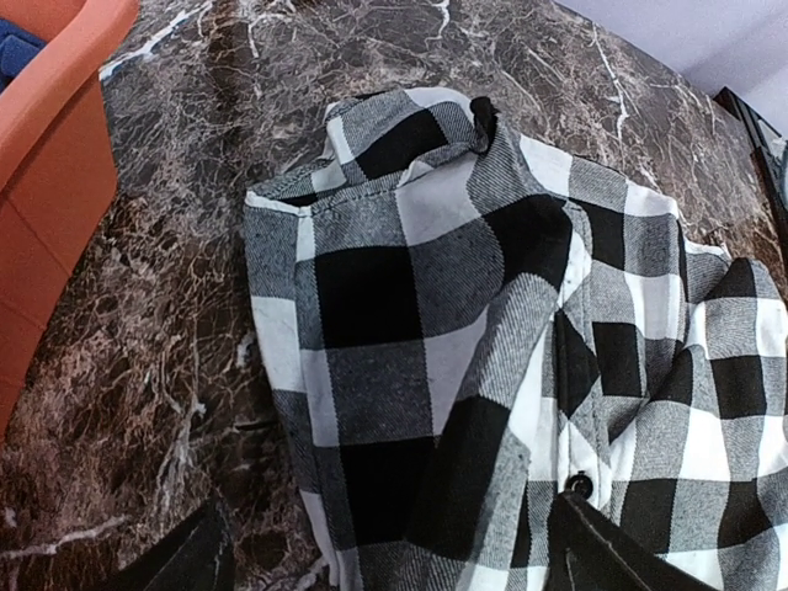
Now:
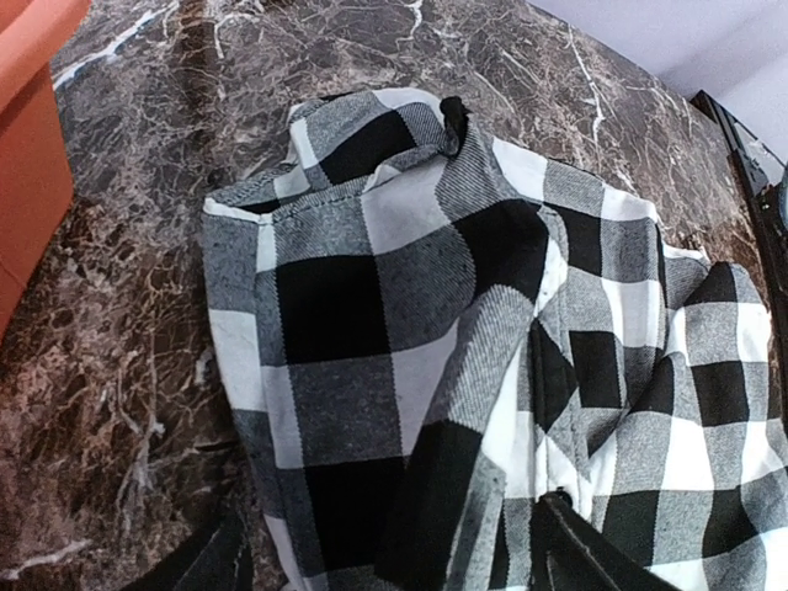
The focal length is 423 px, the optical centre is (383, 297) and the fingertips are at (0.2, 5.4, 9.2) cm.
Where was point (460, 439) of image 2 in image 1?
[489, 413]
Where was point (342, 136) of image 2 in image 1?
[377, 133]
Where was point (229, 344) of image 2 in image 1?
[270, 328]
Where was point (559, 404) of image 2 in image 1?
[582, 391]
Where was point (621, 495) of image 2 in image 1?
[639, 481]
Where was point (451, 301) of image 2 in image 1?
[481, 289]
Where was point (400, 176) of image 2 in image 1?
[433, 172]
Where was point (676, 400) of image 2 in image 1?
[695, 391]
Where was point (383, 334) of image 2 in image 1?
[416, 320]
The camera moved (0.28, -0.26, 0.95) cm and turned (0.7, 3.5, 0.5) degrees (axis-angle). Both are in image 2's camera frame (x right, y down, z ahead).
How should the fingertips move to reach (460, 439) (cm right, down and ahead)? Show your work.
Match in image 1: (489, 413)
Lens distortion: small
With the camera's turn undone = (489, 413) rotated by (-0.7, -3.5, -0.5) degrees = (463, 416)
Disparity in y = 416 − 439 = -23 px
Pixels from centre = 416 − 297 = 119 px
Depth = (focal length × move down − pixels from centre × move ahead) / disparity = (423 × (-0.26) − 119 × 0.95) / (-23) = (-109.98 − 113.05) / (-23) = -223.03 / (-23) = 9.7 cm
Right of the camera = (x − centre x) × depth / focal length = (460 − 383) × 9.7 / 423 = 1.8 cm
Down from the camera = (y − centre y) × depth / focal length = (439 − 297) × 9.7 / 423 = 3.3 cm
From the fingertips = (right, down, depth) − fingertips = (1.8, 3.3, 9.7) − (0.2, 5.4, 9.2) = (1.6, -2.1, 0.5) cm
Would the fingertips close on that exact spot? maybe
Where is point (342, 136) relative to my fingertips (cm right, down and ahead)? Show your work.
Match in image 1: (377, 133)
Lens distortion: small
With the camera's turn undone = (377, 133) rotated by (-0.7, -3.5, -0.5) degrees = (350, 139)
Disparity in x = 350 − 342 = 8 px, too small to triangulate
Depth by eye ≈ 17.2 cm
Right of the camera ≈ -1.8 cm
Down from the camera ≈ -6.9 cm
From the fingertips = (right, down, depth) − fingertips = (-1.8, -6.9, 17.2) − (0.2, 5.4, 9.2) = (-2.0, -12.3, 8.0) cm
Would the fingertips close on that exact spot? no
